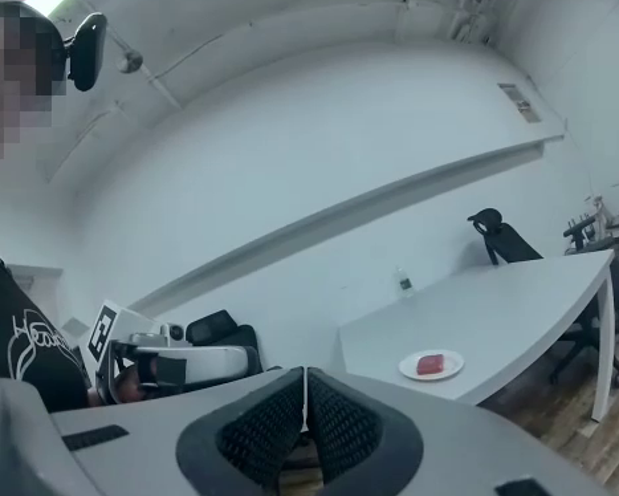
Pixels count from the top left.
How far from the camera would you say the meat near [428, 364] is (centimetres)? Around 39.8 cm.
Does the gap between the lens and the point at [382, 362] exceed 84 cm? No.
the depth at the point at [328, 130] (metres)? Around 1.378 m.
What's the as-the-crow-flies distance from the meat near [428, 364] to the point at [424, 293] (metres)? Around 0.815 m.
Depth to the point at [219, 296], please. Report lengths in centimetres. Around 136.2 cm.
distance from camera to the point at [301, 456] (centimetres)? Around 93.9 cm.
